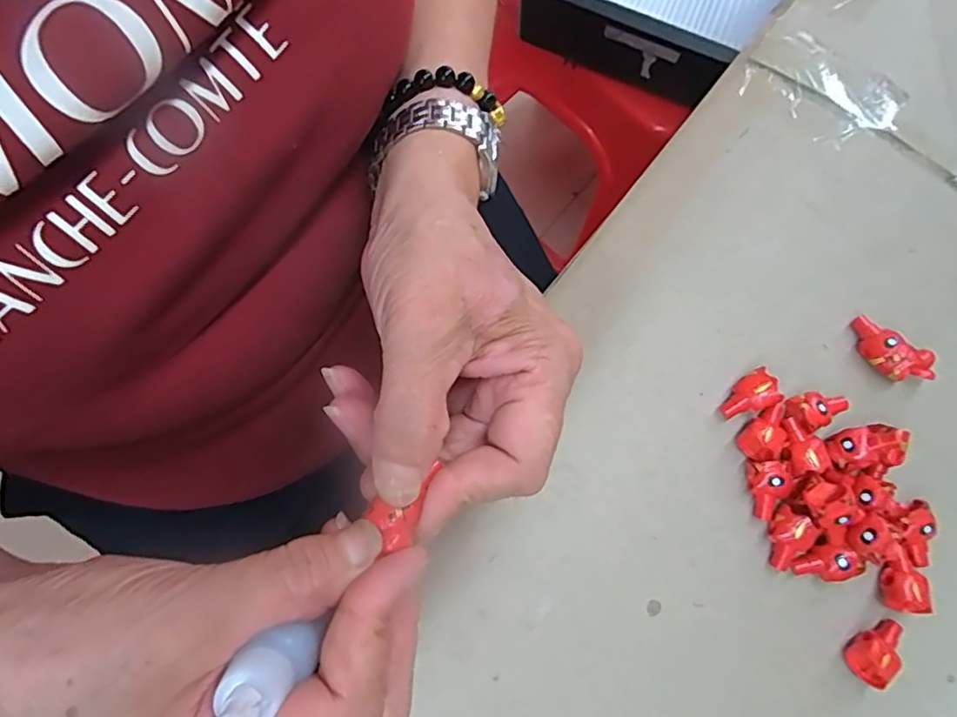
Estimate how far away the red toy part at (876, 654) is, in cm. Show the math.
Edges: (881, 619), (881, 690)
True size ~ 2.8 cm
Size in pixels = 690 - 619 = 71 px
Focal length ~ 580 px
Distance = focal length * true size / size in pixels = 580 * 2.8 / 71 = 22.9 cm
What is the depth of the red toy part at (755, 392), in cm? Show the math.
Edges: (718, 410), (778, 380)
True size ~ 2.9 cm
Size in pixels = sqrt((778 - 718)**2 + (410 - 380)**2) = 67 px
Distance = focal length * true size / size in pixels = 580 * 2.9 / 67 = 25.1 cm
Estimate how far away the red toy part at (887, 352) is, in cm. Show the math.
Edges: (849, 327), (935, 373)
True size ~ 4.4 cm
Size in pixels = sqrt((935 - 849)**2 + (373 - 327)**2) = 98 px
Distance = focal length * true size / size in pixels = 580 * 4.4 / 98 = 26.0 cm
